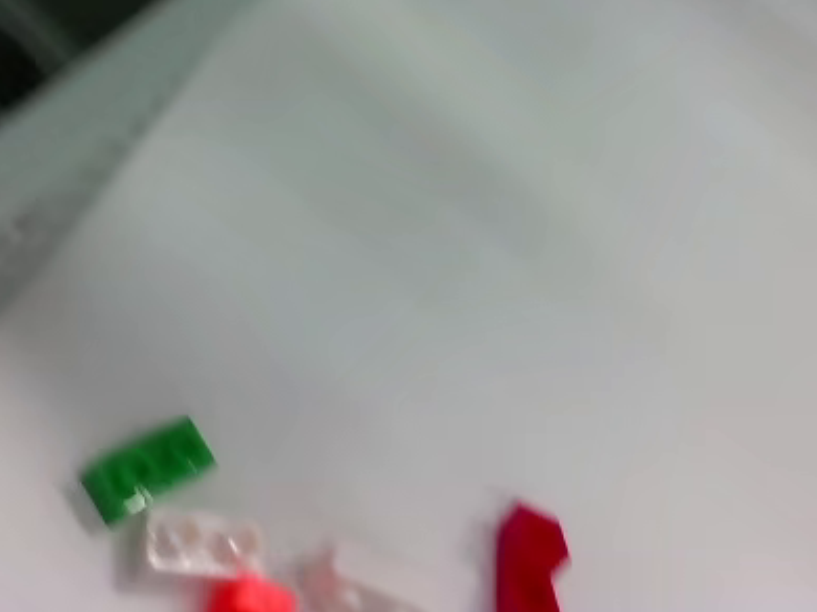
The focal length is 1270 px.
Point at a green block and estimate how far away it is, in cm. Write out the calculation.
Pixel: (166, 457)
Opposite edges: (92, 502), (200, 437)
Size in the image = √((200 − 92)² + (502 − 437)²) = 126 px
Actual size ≈ 3.1 cm
Depth = focal length × actual size / size in the image = 1270 × 3.1 / 126 = 31.2 cm
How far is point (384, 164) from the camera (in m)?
0.446
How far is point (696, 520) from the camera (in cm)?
41.1
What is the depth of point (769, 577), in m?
0.412
